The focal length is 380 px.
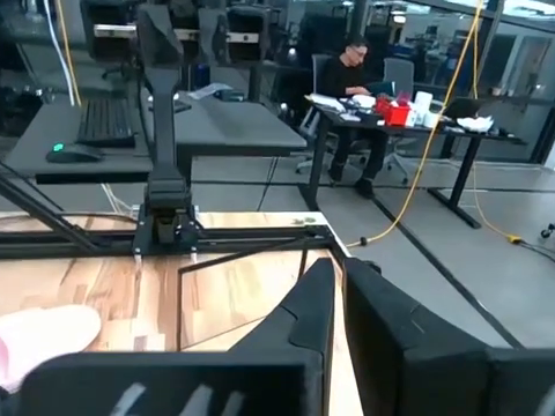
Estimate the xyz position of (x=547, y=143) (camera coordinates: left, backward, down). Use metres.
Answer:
(-3.742, -4.892, -0.891)

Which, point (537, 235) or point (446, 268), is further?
point (537, 235)

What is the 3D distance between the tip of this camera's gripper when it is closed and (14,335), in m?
0.55

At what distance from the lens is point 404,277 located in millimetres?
2339

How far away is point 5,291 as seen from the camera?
0.66 meters

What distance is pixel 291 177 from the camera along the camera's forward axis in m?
3.57

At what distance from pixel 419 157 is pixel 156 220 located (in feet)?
12.96

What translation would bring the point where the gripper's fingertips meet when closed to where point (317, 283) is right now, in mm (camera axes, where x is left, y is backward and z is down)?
(10, 23, -1)

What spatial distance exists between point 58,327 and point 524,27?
5.40 m

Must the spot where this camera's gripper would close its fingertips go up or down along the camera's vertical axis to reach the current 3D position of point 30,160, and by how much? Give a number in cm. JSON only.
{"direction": "up", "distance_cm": 13.9}

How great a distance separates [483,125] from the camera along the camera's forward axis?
109.86 inches

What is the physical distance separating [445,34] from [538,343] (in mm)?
3355

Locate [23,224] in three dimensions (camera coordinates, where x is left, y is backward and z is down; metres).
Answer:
(0.532, -0.829, 0.035)

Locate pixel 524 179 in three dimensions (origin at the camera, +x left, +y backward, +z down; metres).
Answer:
(-3.107, -4.471, -0.357)

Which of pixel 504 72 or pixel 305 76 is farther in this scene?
pixel 504 72

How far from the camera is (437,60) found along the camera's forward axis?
4.05 m

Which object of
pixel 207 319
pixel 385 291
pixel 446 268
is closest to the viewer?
pixel 385 291

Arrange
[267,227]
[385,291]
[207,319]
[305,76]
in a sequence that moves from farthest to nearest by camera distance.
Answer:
[305,76] → [267,227] → [207,319] → [385,291]

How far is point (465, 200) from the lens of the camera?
3.62m

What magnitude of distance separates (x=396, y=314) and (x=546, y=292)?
2.94 m

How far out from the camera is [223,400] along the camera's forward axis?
3.7 centimetres

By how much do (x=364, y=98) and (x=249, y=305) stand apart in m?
2.34

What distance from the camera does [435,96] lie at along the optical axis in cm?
289.9

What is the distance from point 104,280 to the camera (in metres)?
0.71

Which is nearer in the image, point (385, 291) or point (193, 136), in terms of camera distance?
point (385, 291)

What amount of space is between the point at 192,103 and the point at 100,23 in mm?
1056

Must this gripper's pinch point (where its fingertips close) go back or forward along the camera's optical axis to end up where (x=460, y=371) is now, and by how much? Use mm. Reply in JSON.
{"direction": "back", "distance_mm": 67}
